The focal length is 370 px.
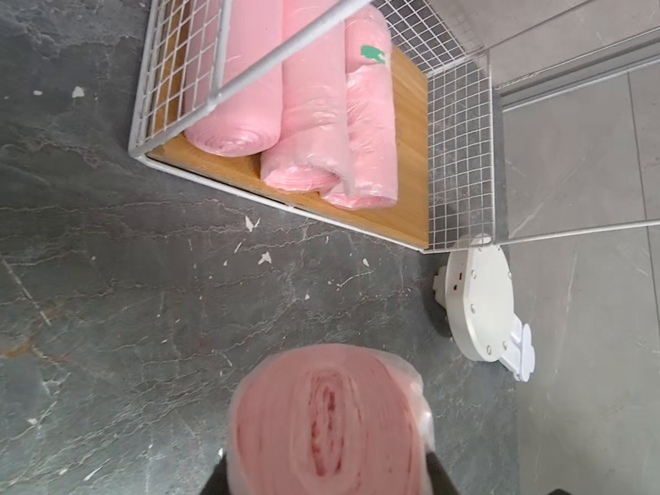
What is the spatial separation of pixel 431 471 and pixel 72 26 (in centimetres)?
22.8

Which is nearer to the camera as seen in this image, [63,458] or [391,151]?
[63,458]

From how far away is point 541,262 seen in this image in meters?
0.65

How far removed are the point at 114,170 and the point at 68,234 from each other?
1.45 inches

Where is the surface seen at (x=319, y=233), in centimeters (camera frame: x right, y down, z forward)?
(-0.8, -1.1, 29.5)

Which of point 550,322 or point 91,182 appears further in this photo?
point 550,322

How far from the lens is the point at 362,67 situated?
0.26 meters

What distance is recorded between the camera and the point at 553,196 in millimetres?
648

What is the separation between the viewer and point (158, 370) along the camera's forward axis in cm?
19.6

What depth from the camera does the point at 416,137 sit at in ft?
1.31

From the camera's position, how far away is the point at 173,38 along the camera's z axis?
0.659 ft

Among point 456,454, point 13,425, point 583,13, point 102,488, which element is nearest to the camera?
point 13,425

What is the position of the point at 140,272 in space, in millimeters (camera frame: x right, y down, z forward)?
(-98, 12, 193)

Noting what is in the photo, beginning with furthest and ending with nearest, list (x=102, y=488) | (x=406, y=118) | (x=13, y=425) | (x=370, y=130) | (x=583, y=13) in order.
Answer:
1. (x=583, y=13)
2. (x=406, y=118)
3. (x=370, y=130)
4. (x=102, y=488)
5. (x=13, y=425)

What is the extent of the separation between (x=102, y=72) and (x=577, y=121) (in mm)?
712

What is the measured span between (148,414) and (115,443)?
0.67 inches

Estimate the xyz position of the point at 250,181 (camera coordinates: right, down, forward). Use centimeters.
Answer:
(-5.0, -4.0, 23.5)

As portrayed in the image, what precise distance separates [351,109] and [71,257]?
0.592 ft

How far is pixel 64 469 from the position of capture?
16.4cm

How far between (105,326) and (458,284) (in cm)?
30.7

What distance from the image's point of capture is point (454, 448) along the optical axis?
42.5 centimetres

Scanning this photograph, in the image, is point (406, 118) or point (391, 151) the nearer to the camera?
point (391, 151)

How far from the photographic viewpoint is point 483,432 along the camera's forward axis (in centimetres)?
48.5
